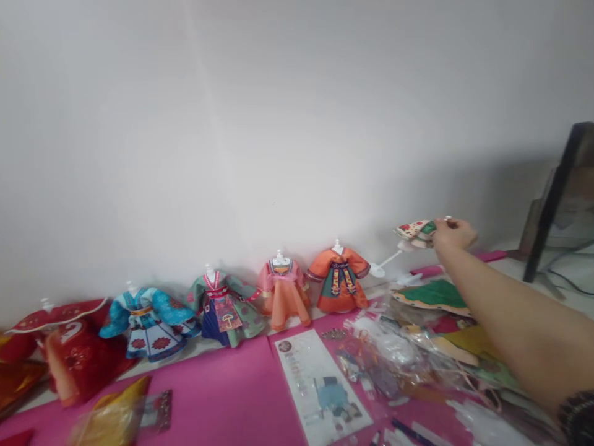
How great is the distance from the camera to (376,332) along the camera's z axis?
430 mm

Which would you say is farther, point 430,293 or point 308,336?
point 430,293

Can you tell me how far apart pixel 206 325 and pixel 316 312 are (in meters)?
0.29

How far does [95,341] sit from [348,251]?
0.60 metres

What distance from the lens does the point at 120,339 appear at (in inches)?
15.32

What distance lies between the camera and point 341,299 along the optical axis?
0.51m

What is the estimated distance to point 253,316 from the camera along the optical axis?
1.453 ft

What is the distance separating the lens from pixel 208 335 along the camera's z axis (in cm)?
43.8

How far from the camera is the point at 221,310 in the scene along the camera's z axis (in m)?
0.41

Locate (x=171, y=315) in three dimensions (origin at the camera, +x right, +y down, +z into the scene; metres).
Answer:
(-0.256, 0.248, 0.368)

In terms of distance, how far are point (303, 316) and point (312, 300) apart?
91mm

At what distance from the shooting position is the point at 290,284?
0.46 meters

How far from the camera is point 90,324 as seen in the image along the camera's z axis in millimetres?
344

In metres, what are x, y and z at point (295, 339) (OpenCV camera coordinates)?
(-0.006, 0.362, 0.444)

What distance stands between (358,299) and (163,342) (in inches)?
18.54

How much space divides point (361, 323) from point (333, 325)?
72mm

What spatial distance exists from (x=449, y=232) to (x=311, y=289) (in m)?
0.38

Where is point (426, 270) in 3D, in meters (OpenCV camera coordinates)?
(0.439, 0.218, 0.689)

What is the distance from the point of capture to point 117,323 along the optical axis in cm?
35.1
